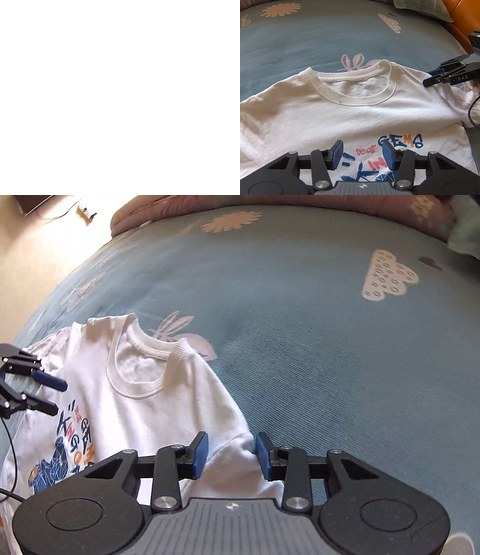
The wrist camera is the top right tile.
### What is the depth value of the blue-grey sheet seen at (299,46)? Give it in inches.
10.7 in

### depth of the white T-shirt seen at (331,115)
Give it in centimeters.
20.6 cm

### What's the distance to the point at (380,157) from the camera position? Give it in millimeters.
188 mm

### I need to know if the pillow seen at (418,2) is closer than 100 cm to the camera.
yes

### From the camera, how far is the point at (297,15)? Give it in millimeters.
348 mm

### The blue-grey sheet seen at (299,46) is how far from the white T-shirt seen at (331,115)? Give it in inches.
7.1 in

